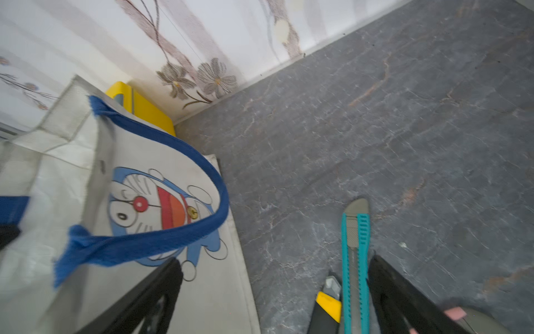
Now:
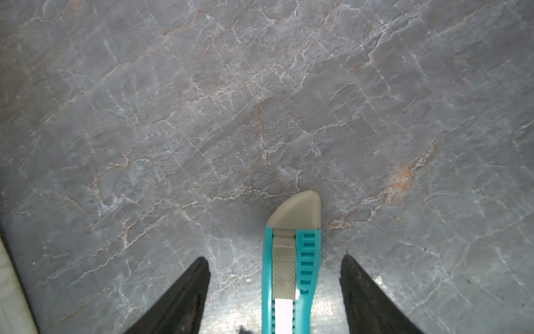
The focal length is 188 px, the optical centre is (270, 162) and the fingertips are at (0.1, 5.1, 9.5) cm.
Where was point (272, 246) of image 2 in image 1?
[345, 222]
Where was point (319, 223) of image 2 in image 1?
[368, 212]
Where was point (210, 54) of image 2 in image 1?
[314, 145]
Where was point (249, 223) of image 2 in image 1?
[333, 216]
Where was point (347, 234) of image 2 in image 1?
[384, 221]
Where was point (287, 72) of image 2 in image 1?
[349, 151]
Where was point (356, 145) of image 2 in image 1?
[384, 180]
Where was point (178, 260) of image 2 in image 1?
[297, 234]
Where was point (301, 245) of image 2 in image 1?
[359, 221]
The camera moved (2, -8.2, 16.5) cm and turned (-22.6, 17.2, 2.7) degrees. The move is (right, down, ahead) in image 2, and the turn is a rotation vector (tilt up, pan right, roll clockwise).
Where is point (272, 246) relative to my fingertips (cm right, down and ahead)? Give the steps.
In image 1: (345, 222)
Lens distortion: small
With the camera's turn undone = (345, 222) rotated by (22.6, -17.2, -2.7) degrees = (283, 142)
Shift in y = 142 - 246 = -104 px
Pixels from centre = 142 - 162 = -20 px
Depth = (focal length * move down - pixels from centre * move ahead) / shift = (188 * (-8.2) - (-20) * 16.5) / (-104) = (-1541.6 - (-330)) / (-104) = -1211.6 / (-104) = 11.6 cm
Right of the camera ≈ 0.1 cm
Down from the camera ≈ 4.8 cm
From the fingertips = (right, down, depth) - fingertips = (0.1, 4.8, 11.6) - (0.1, 5.1, 9.5) = (0.0, -0.3, 2.1) cm
If I closed now, would that point be between the fingertips? no
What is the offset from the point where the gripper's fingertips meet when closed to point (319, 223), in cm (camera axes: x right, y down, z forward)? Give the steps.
In image 1: (368, 212)
Lens distortion: small
With the camera's turn undone = (368, 212) rotated by (22.6, -17.2, -2.7) degrees = (303, 132)
Shift in y = 132 - 223 = -91 px
Pixels from centre = 132 - 162 = -30 px
Depth = (focal length * move down - pixels from centre * move ahead) / shift = (188 * (-8.2) - (-30) * 16.5) / (-91) = (-1541.6 - (-495)) / (-91) = -1046.6 / (-91) = 11.5 cm
Right of the camera ≈ 2.9 cm
Down from the camera ≈ 3.4 cm
From the fingertips = (right, down, depth) - fingertips = (2.9, 3.4, 11.5) - (0.1, 5.1, 9.5) = (2.8, -1.7, 2.0) cm
If I closed now, would that point be between the fingertips? no
